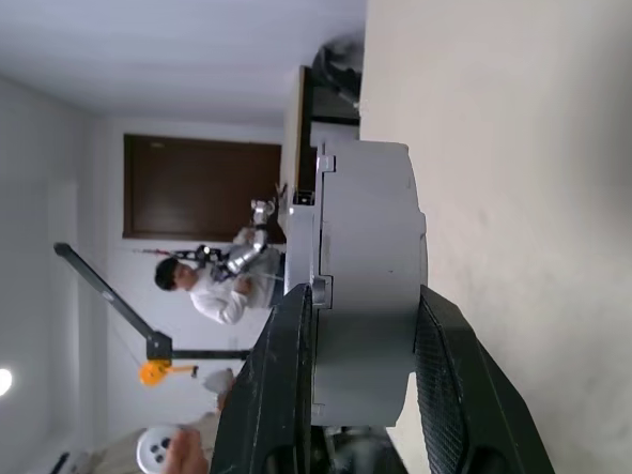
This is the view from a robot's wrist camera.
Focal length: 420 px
What is the distance between the camera and the motor housing near (367, 279)?
[A] 6 cm
[B] 9 cm
B
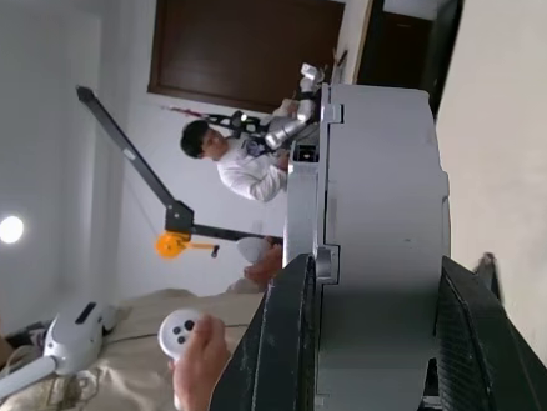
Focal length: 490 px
What is the distance between the camera and the housing near (376, 225)?
[A] 13 cm
[B] 7 cm
[C] 9 cm
[D] 5 cm
C
